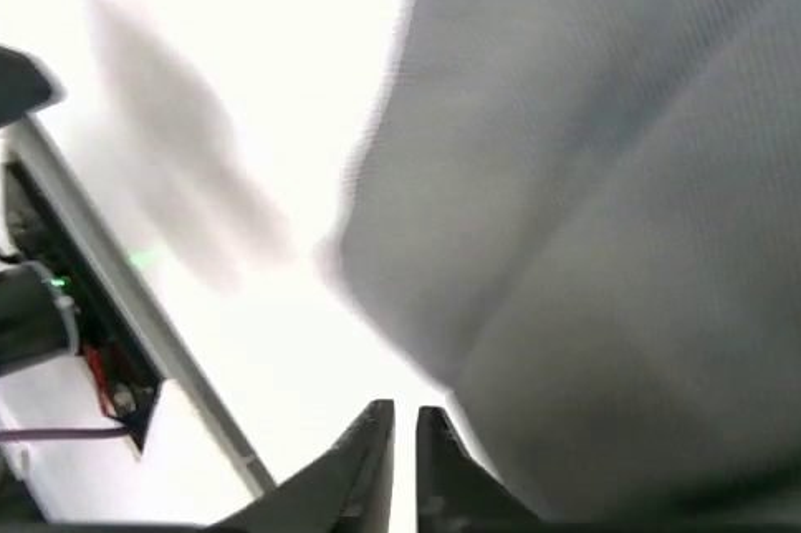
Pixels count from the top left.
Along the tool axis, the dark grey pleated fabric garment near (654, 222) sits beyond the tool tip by 3.7 cm.
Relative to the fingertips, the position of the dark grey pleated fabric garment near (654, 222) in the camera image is higher.
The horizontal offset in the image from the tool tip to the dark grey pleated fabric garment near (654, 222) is 5.8 cm right.
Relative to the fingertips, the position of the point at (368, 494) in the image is lower.
